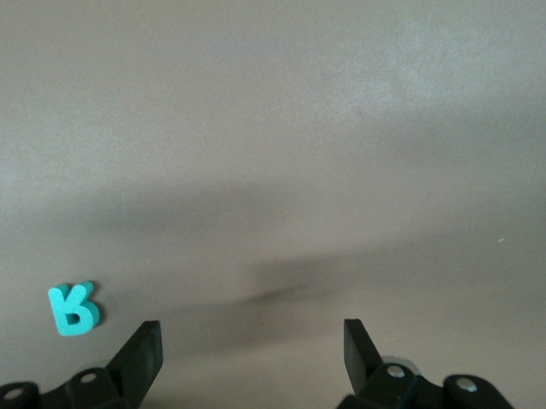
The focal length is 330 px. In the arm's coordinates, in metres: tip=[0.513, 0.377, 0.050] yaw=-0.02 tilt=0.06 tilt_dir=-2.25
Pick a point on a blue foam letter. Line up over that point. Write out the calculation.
Blue foam letter: pixel (77, 315)
Where the gripper would land: (260, 284)
Gap right in the image ≈ -0.125 m
Gap up in the image ≈ -0.022 m
Image right, in the arm's axes = (cos(yaw), sin(yaw)) = (cos(-0.02), sin(-0.02)) = (1.000, -0.020)
Image up, in the arm's axes = (-sin(yaw), cos(yaw)) = (0.020, 1.000)
Move = gap right × image right + gap up × image up = -0.125 × (1.000, -0.020) + (-0.022) × (0.020, 1.000) = (-0.125, -0.019) m
New position = tip + move = (0.513, 0.377) + (-0.125, -0.019) = (0.388, 0.358) m
Distance to move = √((-0.125)² + (-0.019)²) = 0.126 m
Lined up before the move (within 0.02 m)? 0.126 ≥ 0.02, so no
